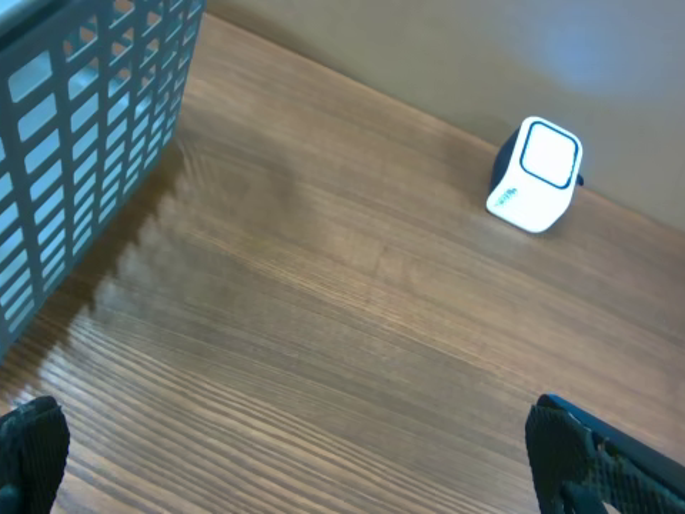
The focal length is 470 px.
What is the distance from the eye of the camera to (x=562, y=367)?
0.53 meters

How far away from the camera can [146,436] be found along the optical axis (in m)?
0.34

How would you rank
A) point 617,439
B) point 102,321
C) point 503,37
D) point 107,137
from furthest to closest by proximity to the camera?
point 503,37
point 102,321
point 107,137
point 617,439

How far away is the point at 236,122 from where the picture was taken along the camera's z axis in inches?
21.97

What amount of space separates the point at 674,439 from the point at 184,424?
1.675 feet

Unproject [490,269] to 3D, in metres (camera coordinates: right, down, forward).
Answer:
(0.174, 0.014, 0.571)

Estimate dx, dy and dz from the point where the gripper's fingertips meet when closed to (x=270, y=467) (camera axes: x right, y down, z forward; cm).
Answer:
(-4.7, 13.1, 26.3)

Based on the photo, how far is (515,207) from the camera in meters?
0.61

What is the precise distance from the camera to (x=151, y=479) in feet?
1.06

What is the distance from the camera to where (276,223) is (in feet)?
1.61

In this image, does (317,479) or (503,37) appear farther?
(503,37)

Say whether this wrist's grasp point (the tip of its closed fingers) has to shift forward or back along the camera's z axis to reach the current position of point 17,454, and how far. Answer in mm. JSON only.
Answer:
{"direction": "back", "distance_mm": 20}

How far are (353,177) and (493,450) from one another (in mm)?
332

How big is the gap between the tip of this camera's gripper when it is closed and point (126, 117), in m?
0.28

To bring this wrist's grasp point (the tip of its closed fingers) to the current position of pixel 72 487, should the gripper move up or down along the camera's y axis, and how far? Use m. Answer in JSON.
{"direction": "down", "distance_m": 0.125}

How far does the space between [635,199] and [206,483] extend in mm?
733

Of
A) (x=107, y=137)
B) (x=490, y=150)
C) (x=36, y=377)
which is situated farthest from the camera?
(x=490, y=150)

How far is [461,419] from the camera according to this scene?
0.44 m

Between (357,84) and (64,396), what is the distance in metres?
0.56

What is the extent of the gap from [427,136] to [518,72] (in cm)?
14.1

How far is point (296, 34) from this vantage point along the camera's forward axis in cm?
66.4

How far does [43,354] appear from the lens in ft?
1.11

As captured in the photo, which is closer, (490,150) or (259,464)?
(259,464)

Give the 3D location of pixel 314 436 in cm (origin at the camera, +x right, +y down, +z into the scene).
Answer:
(-2.4, 14.9, 38.4)

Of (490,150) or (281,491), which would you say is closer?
(281,491)

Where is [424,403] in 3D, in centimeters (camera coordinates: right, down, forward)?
(7.5, 13.6, 43.8)

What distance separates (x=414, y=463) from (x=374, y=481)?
42mm
